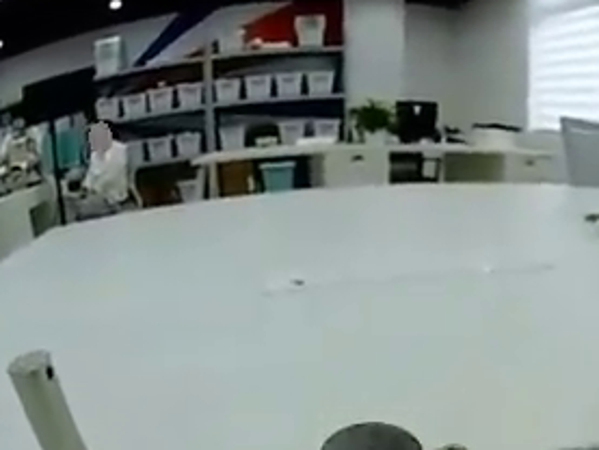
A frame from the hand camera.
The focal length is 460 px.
Operator: Please report the distance between the lens and the white table seen at <293, 319>. Answer in cm. A rough figure will do. Return JSON.
Robot: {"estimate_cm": 32}
Operator: Please report the distance between the lens and point <217, 414>. Answer in cm. A rough figure will do. Return JSON.
Robot: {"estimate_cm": 21}
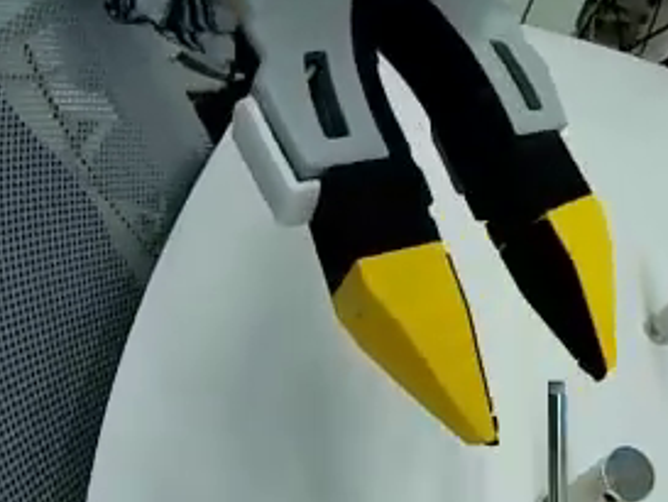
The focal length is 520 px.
Operator: Please report the distance between the lens and the cotter pin seen at <556, 451>. Answer in cm. A rough figure will do. Return JSON.
Robot: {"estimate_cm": 11}
Operator: Please report the distance between the lens and point <534, 412>. Answer in cm. A rough figure will do. Return JSON.
Robot: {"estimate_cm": 21}
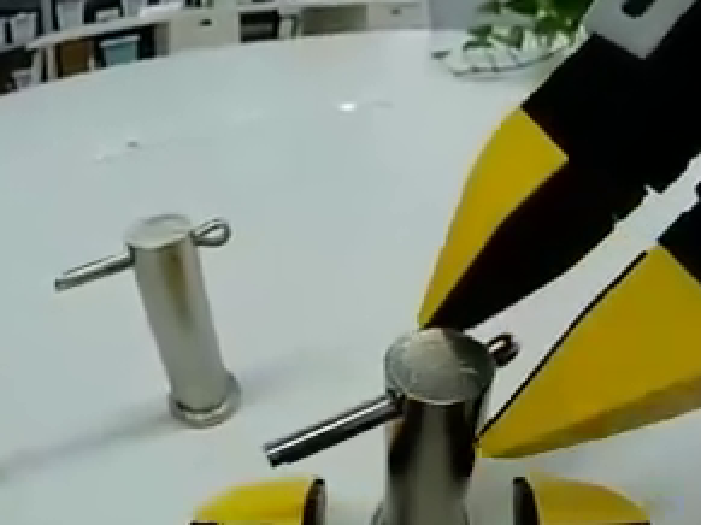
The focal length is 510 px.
Operator: Please report the distance between the lens and point <225, 321>. Answer in cm. A rough figure will do. Return JSON.
Robot: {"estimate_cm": 20}
Operator: Please report the distance between the lens and point <403, 278>. Answer in cm. A rough figure will do. Return JSON.
Robot: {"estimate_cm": 23}
